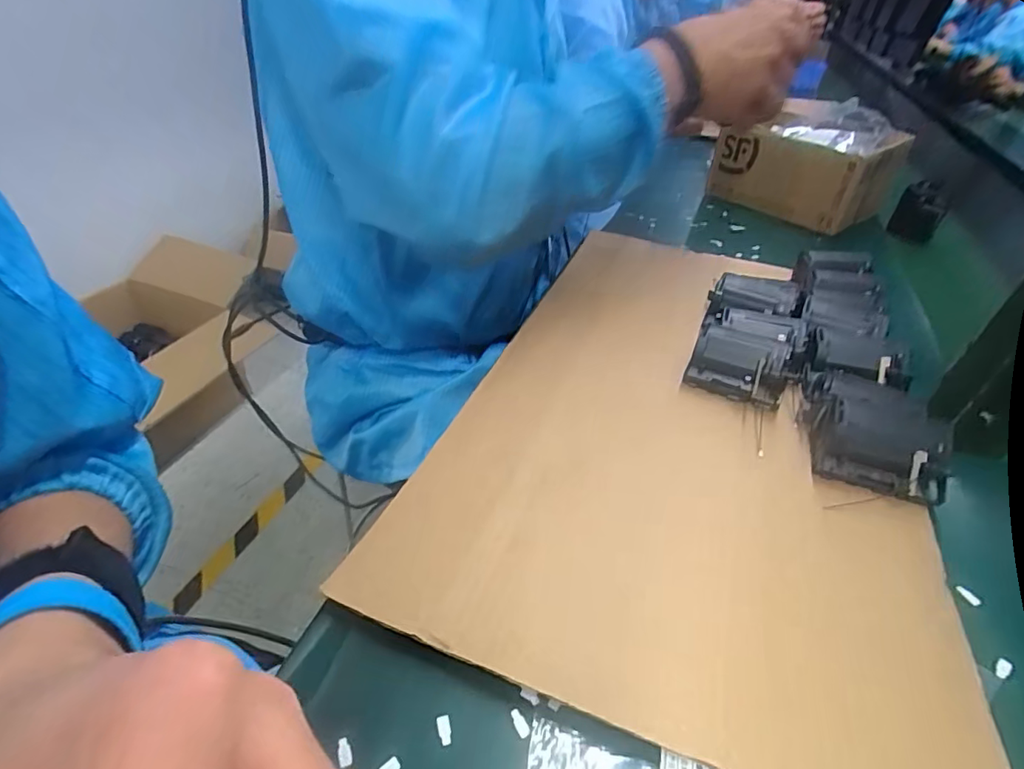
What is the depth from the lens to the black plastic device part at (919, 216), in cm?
71.9
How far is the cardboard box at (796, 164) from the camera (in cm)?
74.2
